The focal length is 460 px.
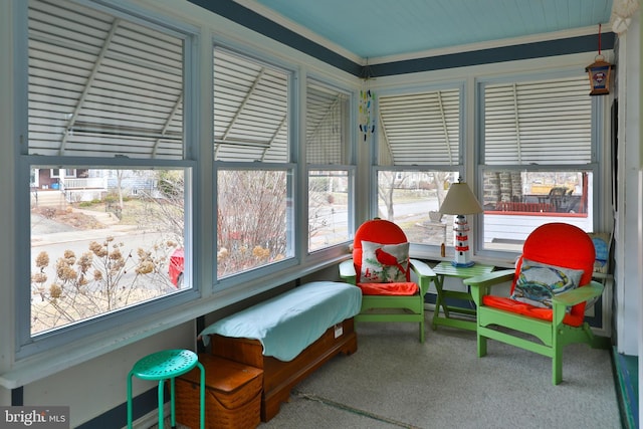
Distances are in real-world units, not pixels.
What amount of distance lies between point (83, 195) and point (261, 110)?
157 centimetres

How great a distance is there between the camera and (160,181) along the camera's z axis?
2621 mm

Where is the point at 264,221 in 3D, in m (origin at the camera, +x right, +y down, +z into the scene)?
(-0.43, 0.05, 3.49)

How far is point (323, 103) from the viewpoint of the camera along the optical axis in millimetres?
4215

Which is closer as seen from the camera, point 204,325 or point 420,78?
point 204,325

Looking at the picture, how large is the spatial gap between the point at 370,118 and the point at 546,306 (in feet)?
8.26

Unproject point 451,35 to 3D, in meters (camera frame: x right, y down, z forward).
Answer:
(1.12, -1.53, 3.92)

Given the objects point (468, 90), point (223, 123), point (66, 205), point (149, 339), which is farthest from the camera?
point (468, 90)

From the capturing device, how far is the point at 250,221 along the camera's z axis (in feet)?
10.9

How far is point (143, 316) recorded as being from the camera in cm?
250

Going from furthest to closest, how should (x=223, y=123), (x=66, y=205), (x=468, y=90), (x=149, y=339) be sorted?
(x=468, y=90)
(x=223, y=123)
(x=149, y=339)
(x=66, y=205)

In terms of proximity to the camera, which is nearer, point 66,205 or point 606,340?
point 66,205

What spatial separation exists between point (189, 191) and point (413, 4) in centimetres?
202

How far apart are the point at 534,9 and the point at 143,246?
124 inches

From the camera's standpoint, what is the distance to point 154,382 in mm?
2592

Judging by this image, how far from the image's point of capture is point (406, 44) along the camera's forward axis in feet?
13.7

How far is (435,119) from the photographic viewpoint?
4.52 m

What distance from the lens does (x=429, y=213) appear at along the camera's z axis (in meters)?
4.57

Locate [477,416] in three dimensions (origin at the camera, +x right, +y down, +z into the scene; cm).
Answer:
(89, 115, 260)

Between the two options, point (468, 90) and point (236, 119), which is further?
point (468, 90)

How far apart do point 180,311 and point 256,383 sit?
62 centimetres

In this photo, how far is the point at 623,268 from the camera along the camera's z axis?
10.2 ft

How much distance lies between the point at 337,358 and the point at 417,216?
71.9 inches
